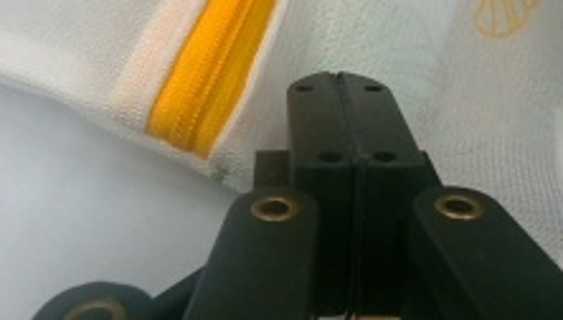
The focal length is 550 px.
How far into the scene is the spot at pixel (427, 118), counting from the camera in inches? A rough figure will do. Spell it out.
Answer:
four inches
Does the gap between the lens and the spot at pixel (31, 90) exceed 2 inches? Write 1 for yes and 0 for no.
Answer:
1
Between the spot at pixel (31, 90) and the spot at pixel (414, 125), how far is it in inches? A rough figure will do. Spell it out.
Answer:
three inches
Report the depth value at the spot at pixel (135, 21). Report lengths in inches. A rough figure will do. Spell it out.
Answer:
five inches
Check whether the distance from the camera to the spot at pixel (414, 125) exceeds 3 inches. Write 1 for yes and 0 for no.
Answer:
1
